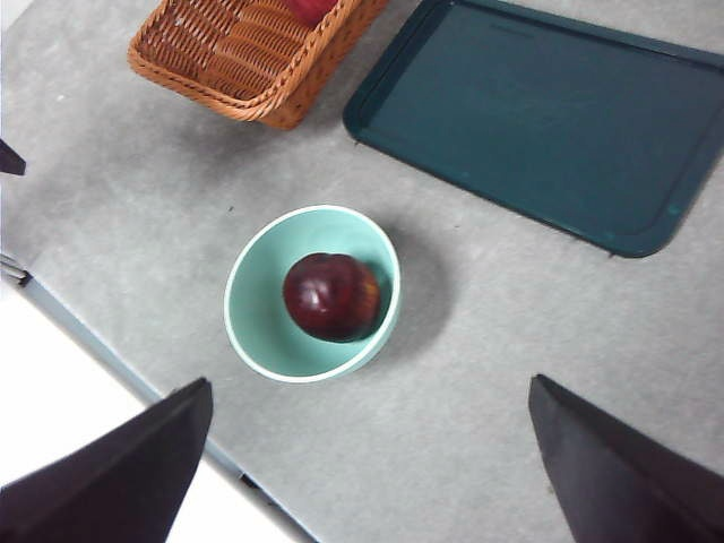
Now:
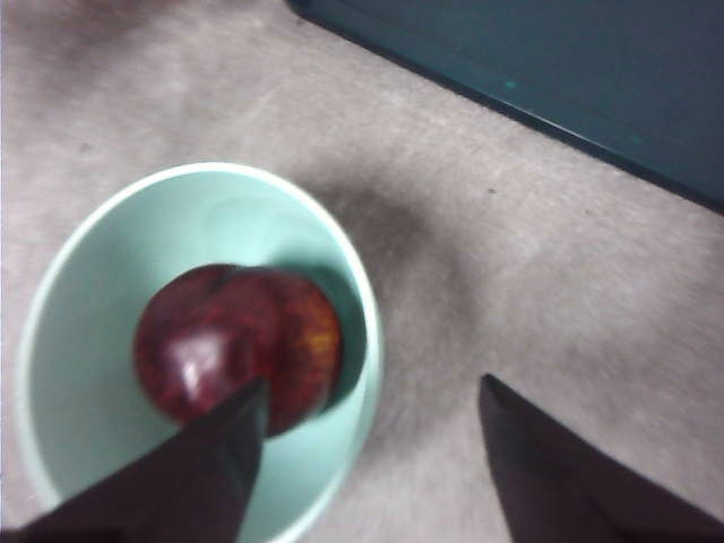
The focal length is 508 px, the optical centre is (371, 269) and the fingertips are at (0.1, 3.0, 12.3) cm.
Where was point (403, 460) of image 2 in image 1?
[410, 360]
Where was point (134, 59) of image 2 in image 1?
[260, 161]
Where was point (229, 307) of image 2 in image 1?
[331, 267]
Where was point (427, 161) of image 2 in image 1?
[424, 212]
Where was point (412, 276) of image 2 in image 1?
[416, 269]
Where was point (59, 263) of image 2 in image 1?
[241, 257]
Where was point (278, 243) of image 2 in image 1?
[347, 249]
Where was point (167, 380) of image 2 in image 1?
[303, 297]
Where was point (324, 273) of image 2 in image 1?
[370, 265]
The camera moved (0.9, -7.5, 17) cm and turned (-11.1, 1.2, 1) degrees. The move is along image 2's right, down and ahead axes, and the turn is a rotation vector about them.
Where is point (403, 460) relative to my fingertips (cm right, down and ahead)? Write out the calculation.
Match in image 1: (410, 360)
Lens distortion: small
Corrected for the turn = (410, 360) rotated by (11.1, -1.2, -1) degrees = (399, 260)
Parallax in y = 260 - 460 = -200 px
Pixels from centre = 260 - 269 = -9 px
Depth = (focal length * move down - pixels from centre * move ahead) / parallax = (508 * (-7.5) - (-9) * 17) / (-200) = (-3810 - (-153)) / (-200) = -3657 / (-200) = 18.3 cm
Right of the camera = (x - centre x) * depth / focal length = (403 - 371) * 18.3 / 508 = 1.2 cm
Down from the camera = (y - centre y) * depth / focal length = (460 - 269) * 18.3 / 508 = 6.9 cm
Offset = (right, down, depth) - fingertips = (1.2, 6.9, 18.3) - (0.1, 3.0, 12.3) = (1.1, 3.9, 6.0) cm
Between the fingers? no
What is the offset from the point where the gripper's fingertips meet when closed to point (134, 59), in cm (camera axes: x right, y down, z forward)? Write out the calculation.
Match in image 1: (260, 161)
Lens distortion: small
Corrected for the turn = (260, 161) rotated by (11.1, -1.2, -1) degrees = (238, 54)
Parallax in x = 238 - 134 = 104 px
Pixels from centre = 238 - 371 = -133 px
Depth = (focal length * move right - pixels from centre * move ahead) / parallax = (508 * 0.9 - (-133) * 17) / 104 = (457.2 - (-2261)) / 104 = 2718.2 / 104 = 26.1 cm
Right of the camera = (x - centre x) * depth / focal length = (134 - 371) * 26.1 / 508 = -12.2 cm
Down from the camera = (y - centre y) * depth / focal length = (59 - 269) * 26.1 / 508 = -10.8 cm
Offset = (right, down, depth) - fingertips = (-12.2, -10.8, 26.1) - (0.1, 3.0, 12.3) = (-12.3, -13.8, 13.8) cm
Between the fingers? no
